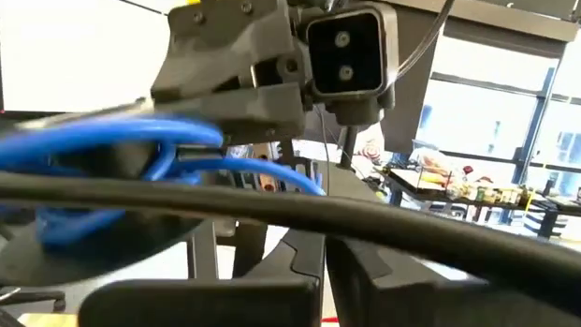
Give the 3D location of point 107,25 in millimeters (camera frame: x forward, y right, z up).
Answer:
(2286, -1392, 1045)

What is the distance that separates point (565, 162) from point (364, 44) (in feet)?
15.62

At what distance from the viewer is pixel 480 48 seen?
320.9 centimetres

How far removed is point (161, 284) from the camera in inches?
1.37

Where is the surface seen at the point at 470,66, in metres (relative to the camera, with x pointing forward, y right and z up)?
(3.259, 1.978, 1.062)

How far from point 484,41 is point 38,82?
13.036ft

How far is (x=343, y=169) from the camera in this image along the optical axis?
1.24m

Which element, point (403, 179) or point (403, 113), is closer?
point (403, 179)

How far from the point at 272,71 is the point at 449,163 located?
2.26 meters

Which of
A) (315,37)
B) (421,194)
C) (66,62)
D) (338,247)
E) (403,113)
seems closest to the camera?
(338,247)

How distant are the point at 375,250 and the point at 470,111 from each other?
3959mm

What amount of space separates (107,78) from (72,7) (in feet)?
1.68

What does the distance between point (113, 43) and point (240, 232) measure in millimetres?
2320

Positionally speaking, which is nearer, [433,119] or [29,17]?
[29,17]

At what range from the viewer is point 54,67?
2087mm

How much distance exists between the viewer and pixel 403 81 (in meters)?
3.11

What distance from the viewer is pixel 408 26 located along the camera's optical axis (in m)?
2.96

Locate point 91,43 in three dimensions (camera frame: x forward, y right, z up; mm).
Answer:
(2237, -1479, 889)

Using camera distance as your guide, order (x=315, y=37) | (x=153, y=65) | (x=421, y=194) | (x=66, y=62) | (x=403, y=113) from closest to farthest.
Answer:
1. (x=315, y=37)
2. (x=421, y=194)
3. (x=66, y=62)
4. (x=153, y=65)
5. (x=403, y=113)

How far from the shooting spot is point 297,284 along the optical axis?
35mm

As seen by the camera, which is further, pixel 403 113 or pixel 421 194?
pixel 403 113

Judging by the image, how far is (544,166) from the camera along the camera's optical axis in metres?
3.56

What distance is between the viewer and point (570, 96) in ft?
11.15
